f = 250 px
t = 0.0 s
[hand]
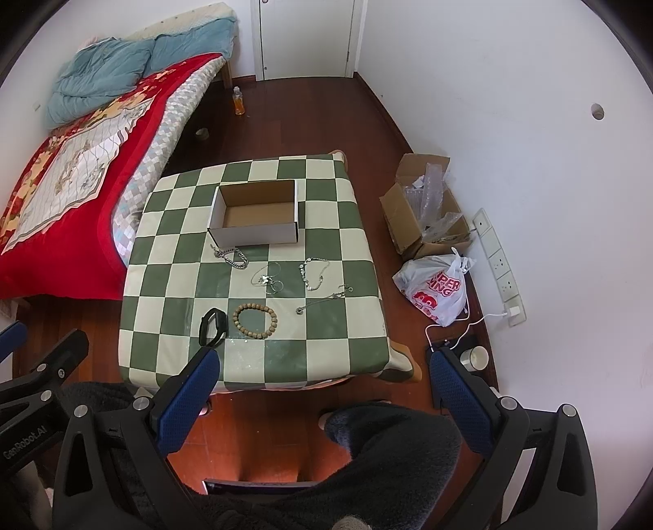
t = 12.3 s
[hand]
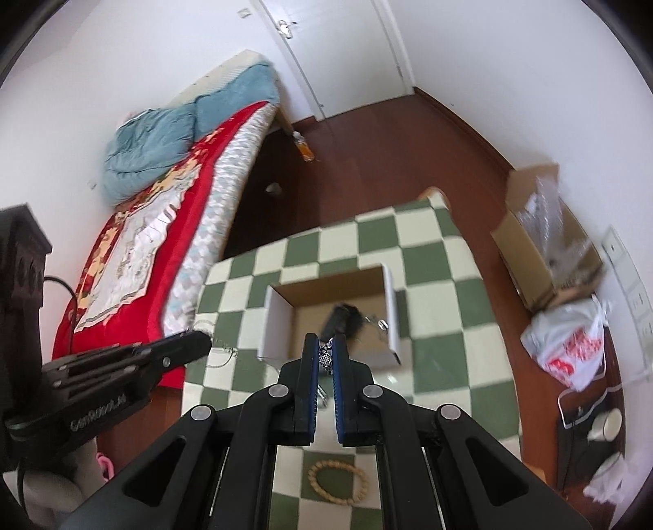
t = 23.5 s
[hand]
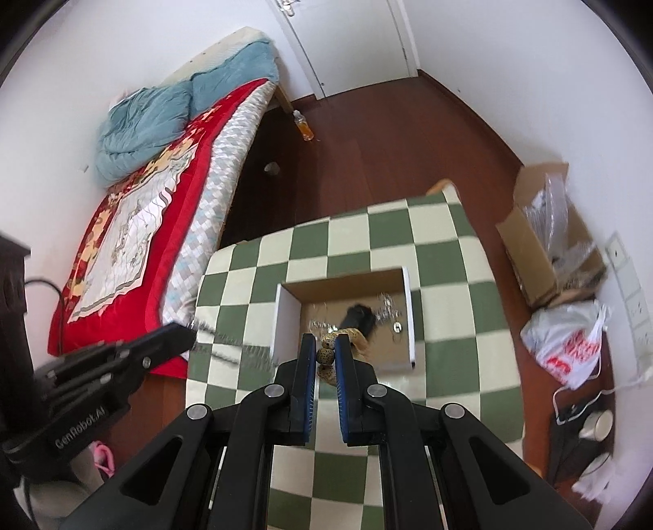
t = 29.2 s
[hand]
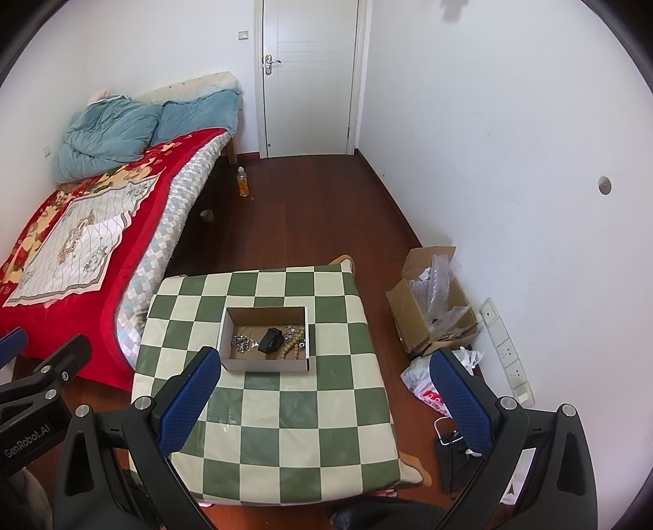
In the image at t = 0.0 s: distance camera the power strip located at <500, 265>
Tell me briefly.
732 millimeters, roughly.
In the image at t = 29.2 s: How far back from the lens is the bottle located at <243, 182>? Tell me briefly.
About 1649 millimeters.
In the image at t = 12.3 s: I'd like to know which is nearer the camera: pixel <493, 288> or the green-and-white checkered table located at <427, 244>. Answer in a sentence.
The green-and-white checkered table located at <427, 244> is in front.
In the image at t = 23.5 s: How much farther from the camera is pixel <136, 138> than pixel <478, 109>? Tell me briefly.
About 278 millimeters.
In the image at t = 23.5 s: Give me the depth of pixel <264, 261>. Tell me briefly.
Looks like 486 millimeters.
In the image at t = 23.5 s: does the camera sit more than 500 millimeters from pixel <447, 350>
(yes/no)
no
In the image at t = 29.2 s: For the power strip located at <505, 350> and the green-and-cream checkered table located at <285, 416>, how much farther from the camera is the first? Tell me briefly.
Around 267 millimeters, I think.
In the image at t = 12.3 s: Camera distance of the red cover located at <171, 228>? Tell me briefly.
About 711 millimeters from the camera.
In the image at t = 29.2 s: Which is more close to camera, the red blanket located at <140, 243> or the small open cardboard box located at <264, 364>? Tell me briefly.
The small open cardboard box.
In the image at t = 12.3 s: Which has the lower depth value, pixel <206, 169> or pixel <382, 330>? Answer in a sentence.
The closer one is pixel <382, 330>.
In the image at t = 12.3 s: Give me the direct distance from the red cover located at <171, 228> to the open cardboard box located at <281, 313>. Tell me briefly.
Estimated: 587 millimeters.
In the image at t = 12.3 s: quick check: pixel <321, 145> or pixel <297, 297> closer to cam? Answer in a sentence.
Pixel <297, 297> is in front.
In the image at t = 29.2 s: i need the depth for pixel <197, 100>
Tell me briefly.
1501 millimeters or so.
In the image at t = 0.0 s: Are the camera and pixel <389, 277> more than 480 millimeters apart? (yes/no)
yes
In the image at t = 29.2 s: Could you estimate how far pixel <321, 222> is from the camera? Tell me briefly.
About 1541 millimeters.
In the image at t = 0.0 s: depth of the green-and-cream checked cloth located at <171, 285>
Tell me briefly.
Around 462 millimeters.
